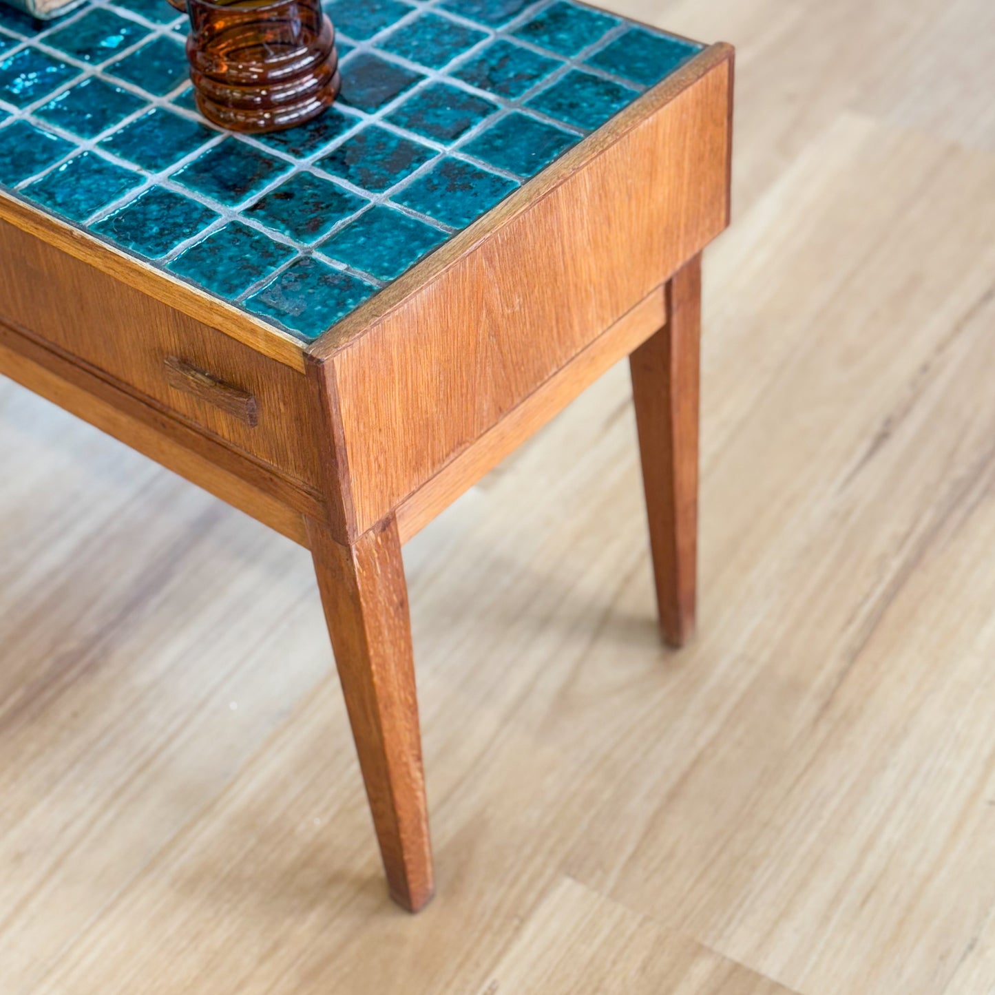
Question: The table leg located at column 671, row 447 — how wide is it in reality?
Answer: Approximately 4 cm.

Question: I'm curious how long the glossy blue-green tile located at column 310, row 297 is.
Answer: My estimate is 7 cm.

Question: Would the tapered table leg located at column 380, row 693 make it through a 2 cm-wide passage? True or false?
Answer: false

Question: Does the table leg located at column 671, row 447 or the wooden edge trim on tabletop located at column 516, row 203 sit farther from the camera?
Answer: The table leg, it's more distant.

